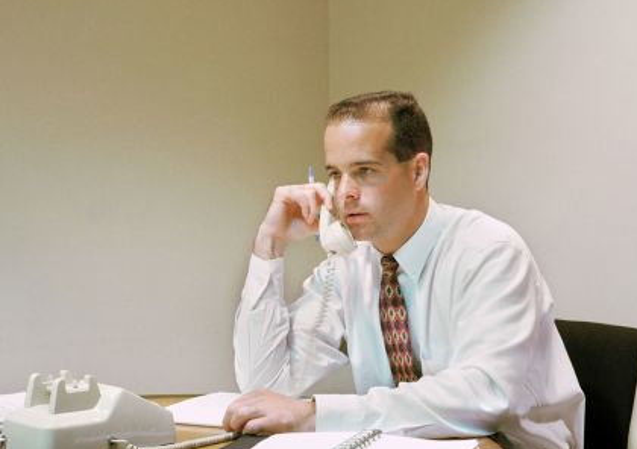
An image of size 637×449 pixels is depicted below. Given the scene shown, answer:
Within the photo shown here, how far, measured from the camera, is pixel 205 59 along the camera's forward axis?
3075 millimetres

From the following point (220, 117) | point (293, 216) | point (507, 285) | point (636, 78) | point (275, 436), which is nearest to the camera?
point (275, 436)

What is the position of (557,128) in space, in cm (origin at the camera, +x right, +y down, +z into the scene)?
(70, -28, 276)

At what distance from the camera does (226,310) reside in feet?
10.3

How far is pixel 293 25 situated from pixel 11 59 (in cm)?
115

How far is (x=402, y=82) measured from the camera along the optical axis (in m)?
3.23

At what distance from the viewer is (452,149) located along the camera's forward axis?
307 centimetres

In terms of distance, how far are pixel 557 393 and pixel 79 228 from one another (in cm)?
154

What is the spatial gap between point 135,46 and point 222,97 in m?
0.38

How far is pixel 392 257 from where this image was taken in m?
1.99

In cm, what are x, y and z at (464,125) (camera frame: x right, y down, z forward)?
(48, -32, 303)

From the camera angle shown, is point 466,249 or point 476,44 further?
point 476,44

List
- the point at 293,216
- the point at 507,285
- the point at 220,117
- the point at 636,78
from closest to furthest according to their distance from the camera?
1. the point at 507,285
2. the point at 293,216
3. the point at 636,78
4. the point at 220,117

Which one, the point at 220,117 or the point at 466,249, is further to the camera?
the point at 220,117

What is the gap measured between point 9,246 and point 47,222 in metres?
0.14

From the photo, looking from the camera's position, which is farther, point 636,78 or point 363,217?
point 636,78

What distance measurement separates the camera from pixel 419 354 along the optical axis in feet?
6.30

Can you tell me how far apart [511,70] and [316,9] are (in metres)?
0.90

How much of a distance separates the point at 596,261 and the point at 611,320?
0.17m

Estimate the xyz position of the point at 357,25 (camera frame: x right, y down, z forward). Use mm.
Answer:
(142, -736, 3399)

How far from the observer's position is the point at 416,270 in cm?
195

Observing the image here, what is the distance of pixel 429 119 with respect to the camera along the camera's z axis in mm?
3135

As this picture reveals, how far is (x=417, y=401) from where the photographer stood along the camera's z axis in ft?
4.97
